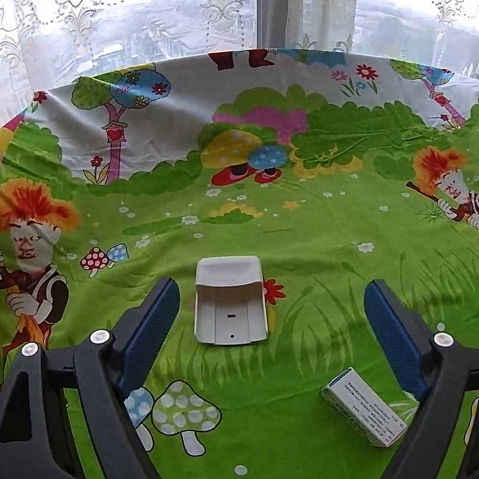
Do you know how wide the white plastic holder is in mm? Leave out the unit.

64

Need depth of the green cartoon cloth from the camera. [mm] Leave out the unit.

319

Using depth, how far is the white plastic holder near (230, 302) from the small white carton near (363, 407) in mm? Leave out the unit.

150

